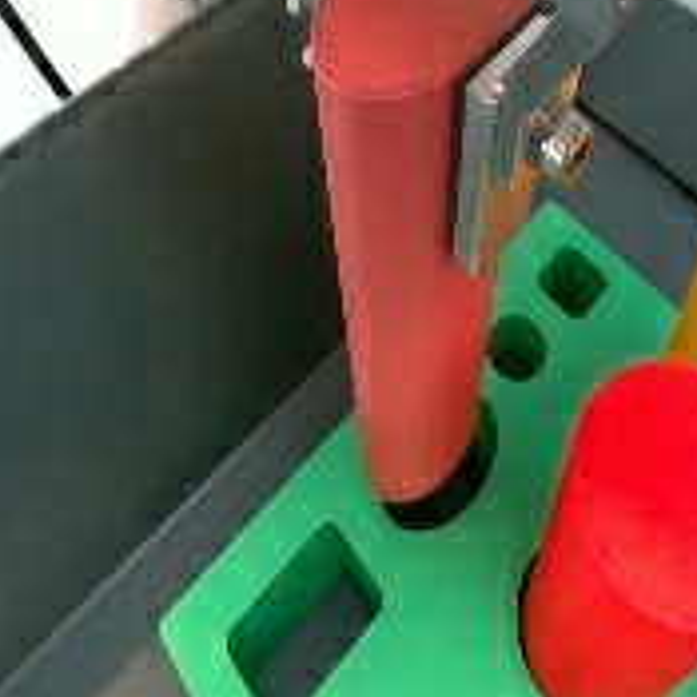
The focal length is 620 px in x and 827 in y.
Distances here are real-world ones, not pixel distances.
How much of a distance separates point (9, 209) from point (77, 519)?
11.1 centimetres

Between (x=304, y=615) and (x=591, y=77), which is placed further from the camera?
(x=591, y=77)

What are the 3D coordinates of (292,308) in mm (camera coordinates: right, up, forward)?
(-28, 16, 316)

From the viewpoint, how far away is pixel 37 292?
244 millimetres

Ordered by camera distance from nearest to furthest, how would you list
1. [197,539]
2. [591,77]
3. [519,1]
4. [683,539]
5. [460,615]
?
[519,1], [683,539], [460,615], [197,539], [591,77]

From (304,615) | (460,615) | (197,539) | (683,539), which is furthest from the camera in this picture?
(197,539)

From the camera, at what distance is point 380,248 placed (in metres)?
0.141

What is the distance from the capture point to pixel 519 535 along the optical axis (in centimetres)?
24.0

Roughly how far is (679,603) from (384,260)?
8.4cm

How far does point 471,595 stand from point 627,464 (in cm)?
10.5

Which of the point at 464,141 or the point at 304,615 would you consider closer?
the point at 464,141

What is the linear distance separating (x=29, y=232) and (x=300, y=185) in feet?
0.380

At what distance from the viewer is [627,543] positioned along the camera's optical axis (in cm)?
13.5

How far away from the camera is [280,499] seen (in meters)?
0.259

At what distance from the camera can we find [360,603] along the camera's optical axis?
283 mm

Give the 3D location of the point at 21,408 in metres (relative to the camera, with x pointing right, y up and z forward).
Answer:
(-0.129, -0.017, 0.255)

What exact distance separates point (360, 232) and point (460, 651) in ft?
0.456

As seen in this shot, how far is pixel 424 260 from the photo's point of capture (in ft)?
0.467

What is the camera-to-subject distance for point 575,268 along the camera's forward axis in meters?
0.298

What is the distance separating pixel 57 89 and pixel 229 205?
0.086 metres

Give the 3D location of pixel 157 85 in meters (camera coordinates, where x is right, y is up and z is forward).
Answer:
(-0.074, 0.077, 0.242)

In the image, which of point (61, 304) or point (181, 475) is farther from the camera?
point (181, 475)

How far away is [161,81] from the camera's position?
9.54 inches
